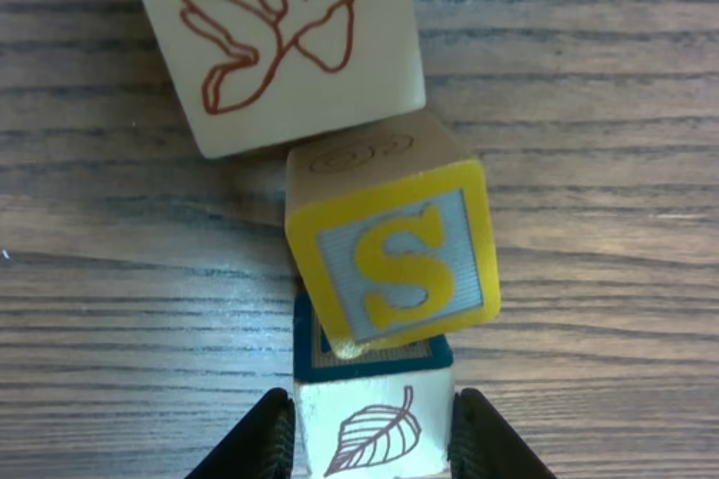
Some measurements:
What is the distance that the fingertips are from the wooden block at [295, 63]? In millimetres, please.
Around 69 millimeters.

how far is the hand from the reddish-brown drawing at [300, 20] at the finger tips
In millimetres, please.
Around 74 millimeters.

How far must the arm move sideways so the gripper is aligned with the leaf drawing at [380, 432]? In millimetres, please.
4 millimeters to the right.

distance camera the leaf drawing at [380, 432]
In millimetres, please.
Around 89 millimeters.

